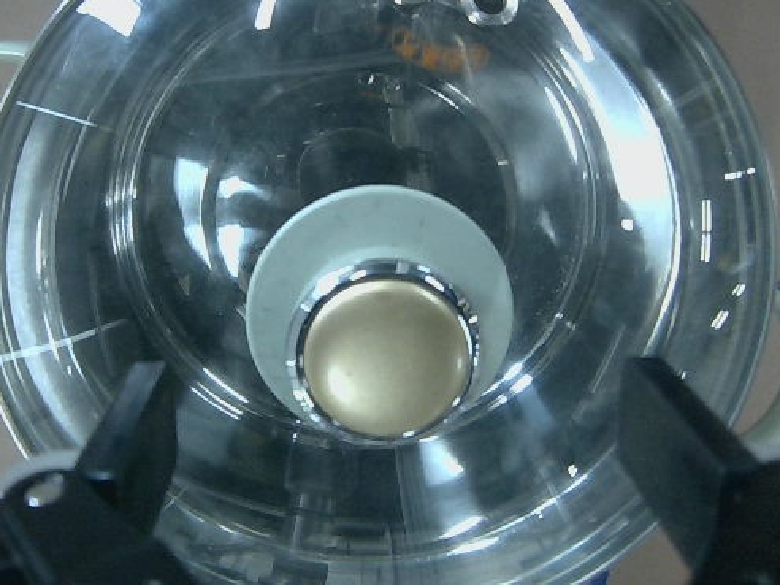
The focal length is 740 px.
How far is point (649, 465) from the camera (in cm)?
13.0
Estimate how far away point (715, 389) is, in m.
0.23
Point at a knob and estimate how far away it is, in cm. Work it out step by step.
Pixel: (389, 354)
Edges: (301, 336), (470, 378)
Size in the image = sqrt((470 - 301)**2 + (378 - 336)**2) = 174 px
True size ~ 3.8 cm
Depth = focal length * true size / size in the image = 740 * 3.8 / 174 = 16.2 cm
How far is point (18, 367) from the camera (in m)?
0.23
